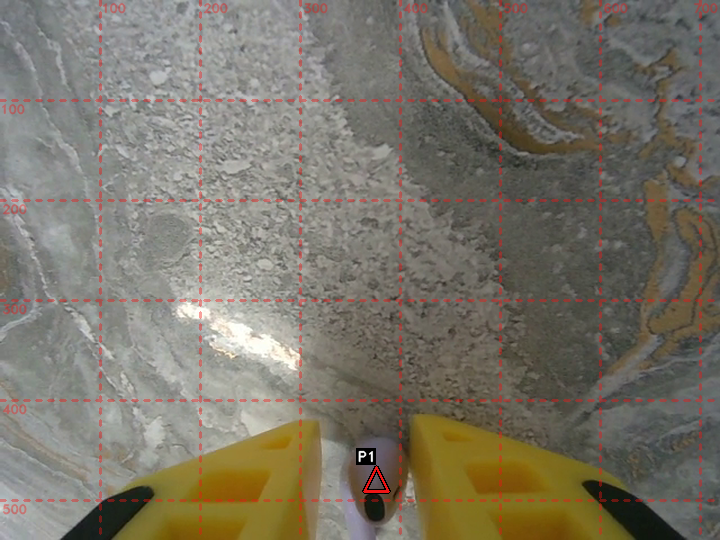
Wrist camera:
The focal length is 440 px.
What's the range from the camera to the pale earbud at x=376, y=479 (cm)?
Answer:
8.5cm from the camera.
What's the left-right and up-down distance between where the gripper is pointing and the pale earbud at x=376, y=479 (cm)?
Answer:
Move the gripper 0.2cm to the right and 0.1cm down.
